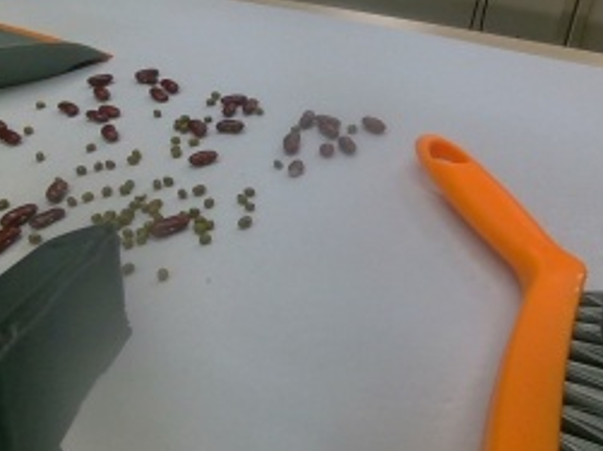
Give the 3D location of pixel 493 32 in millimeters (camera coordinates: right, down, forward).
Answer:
(524, -528, 1387)

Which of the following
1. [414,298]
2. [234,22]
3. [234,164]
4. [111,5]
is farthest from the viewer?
[111,5]

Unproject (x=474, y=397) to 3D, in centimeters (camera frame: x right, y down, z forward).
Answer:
(5.1, 5.1, 15.5)

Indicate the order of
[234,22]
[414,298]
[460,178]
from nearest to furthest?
1. [414,298]
2. [460,178]
3. [234,22]

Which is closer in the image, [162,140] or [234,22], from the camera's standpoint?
[162,140]

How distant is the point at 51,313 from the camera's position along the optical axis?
2.81 inches

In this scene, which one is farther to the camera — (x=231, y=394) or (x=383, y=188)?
(x=383, y=188)

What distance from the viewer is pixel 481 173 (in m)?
0.227

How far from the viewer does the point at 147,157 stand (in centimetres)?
26.9

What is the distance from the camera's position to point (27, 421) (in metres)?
0.065

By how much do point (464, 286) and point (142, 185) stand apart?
0.151m

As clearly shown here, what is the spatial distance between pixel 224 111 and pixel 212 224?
0.108 m

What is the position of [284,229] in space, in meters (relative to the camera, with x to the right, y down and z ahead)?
(-0.007, 0.001, 0.220)

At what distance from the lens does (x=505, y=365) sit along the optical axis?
0.154 meters

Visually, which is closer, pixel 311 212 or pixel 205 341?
pixel 205 341

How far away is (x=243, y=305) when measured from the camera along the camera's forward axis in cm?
18.6

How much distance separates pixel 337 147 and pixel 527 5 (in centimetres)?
130.0

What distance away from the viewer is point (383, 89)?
337mm

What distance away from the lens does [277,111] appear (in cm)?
31.1

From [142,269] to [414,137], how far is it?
162mm

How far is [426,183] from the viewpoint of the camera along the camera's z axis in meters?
0.247

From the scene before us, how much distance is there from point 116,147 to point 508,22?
1.359 meters

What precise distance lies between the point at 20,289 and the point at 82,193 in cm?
18.3
